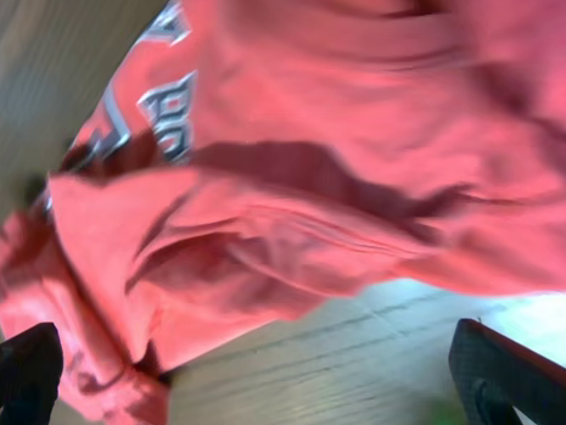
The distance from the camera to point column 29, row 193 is 29.1 cm.
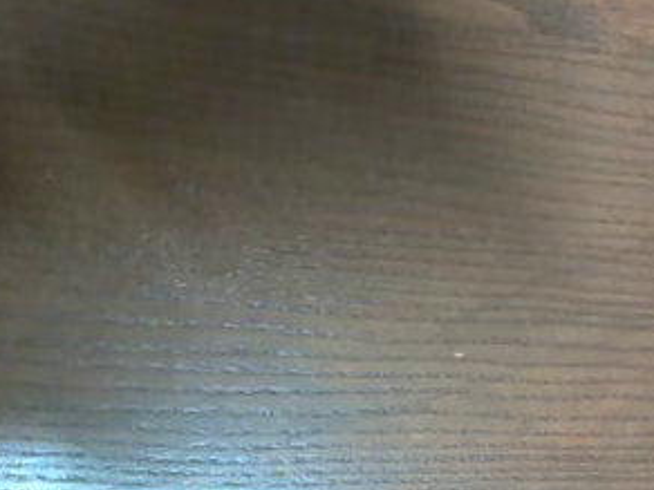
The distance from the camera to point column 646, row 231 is 19.4 cm.
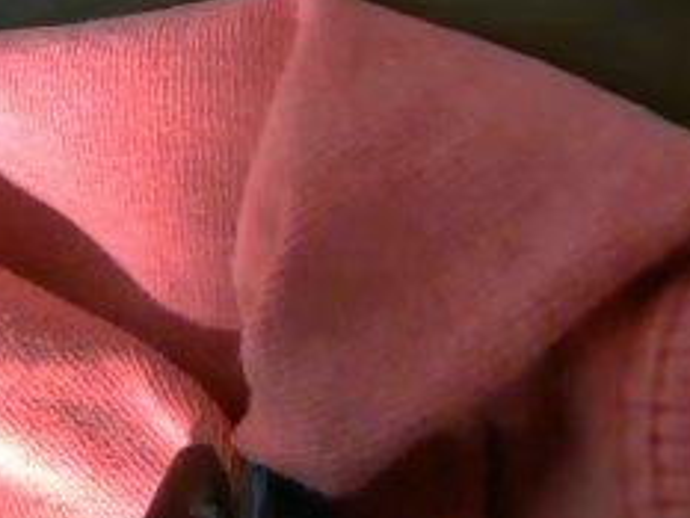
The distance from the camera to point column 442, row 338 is 8.3 cm.
